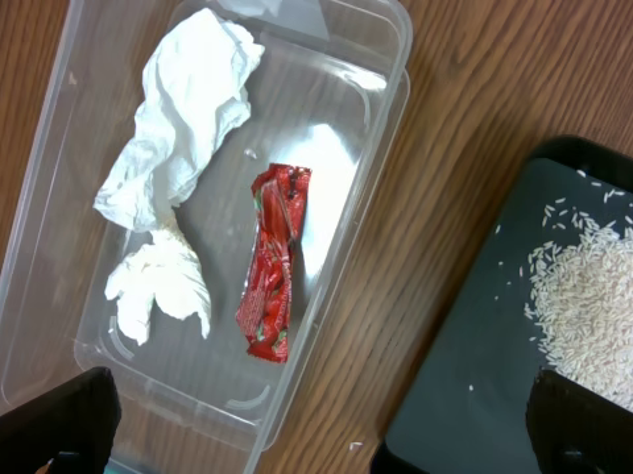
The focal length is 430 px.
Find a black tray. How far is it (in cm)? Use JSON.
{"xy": [458, 429], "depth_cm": 32.0}
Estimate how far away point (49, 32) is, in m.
0.353
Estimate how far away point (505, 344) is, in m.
0.308
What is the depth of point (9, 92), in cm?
36.5
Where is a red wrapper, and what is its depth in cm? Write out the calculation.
Position in the image: (278, 188)
Opposite edges: (258, 357), (283, 165)
Apparent span = √((283 − 258)² + (357 − 165)²) = 194 px
Real span ≈ 13.5 cm
Depth = focal length × real span / apparent span = 430 × 13.5 / 194 = 29.9 cm
